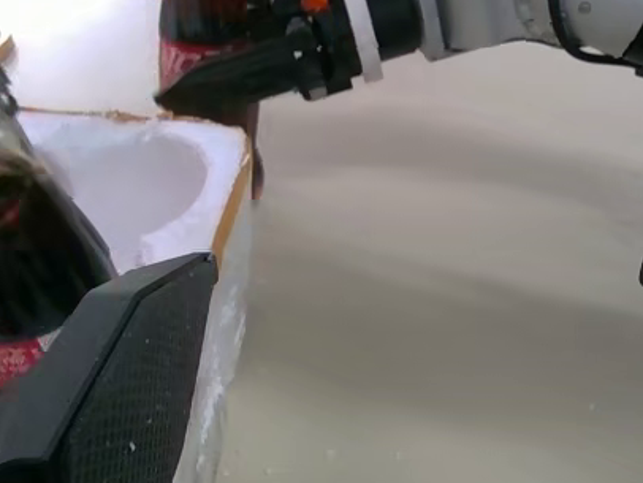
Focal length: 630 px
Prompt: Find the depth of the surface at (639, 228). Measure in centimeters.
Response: 38.8 centimeters from the camera.

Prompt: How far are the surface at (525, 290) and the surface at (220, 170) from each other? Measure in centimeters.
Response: Around 18.3 centimeters.

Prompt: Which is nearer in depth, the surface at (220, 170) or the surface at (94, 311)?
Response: The surface at (94, 311), it seems.

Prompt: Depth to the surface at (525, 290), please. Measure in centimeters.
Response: I'd estimate 34.4 centimeters.

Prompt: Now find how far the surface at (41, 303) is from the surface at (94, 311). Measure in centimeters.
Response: Looks like 12.2 centimeters.

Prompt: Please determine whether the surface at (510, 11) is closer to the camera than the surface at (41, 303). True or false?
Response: False

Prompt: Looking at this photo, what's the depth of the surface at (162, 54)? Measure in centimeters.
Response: Approximately 33.8 centimeters.

